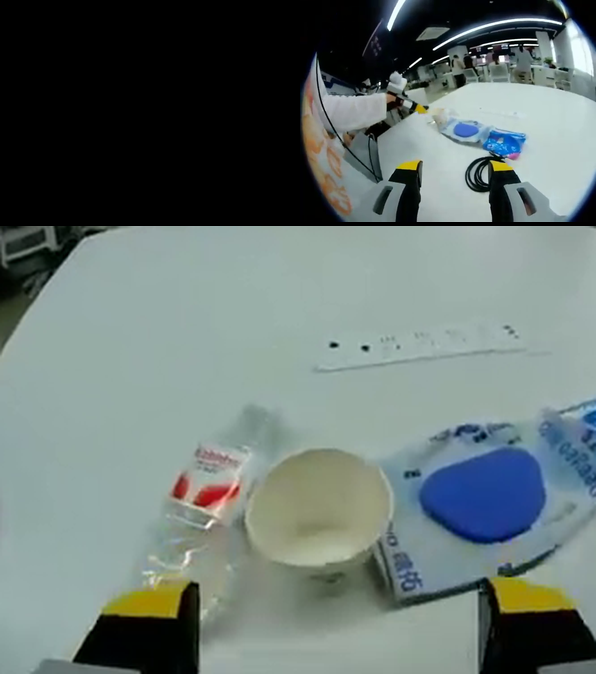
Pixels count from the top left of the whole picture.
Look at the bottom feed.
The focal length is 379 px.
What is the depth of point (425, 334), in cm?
42.4
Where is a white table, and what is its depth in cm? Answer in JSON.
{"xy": [290, 277], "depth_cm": 50.8}
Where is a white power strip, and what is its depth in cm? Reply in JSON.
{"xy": [425, 345], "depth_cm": 41.0}
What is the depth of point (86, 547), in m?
0.233
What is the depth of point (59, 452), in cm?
29.0
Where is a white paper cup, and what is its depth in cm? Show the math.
Location: (319, 509)
Edges: (247, 508), (392, 508)
Size in pixels = 392 - 247 = 145 px
Actual size ≈ 7.4 cm
Depth = focal length * actual size / size in pixels = 379 * 7.4 / 145 = 19.3 cm
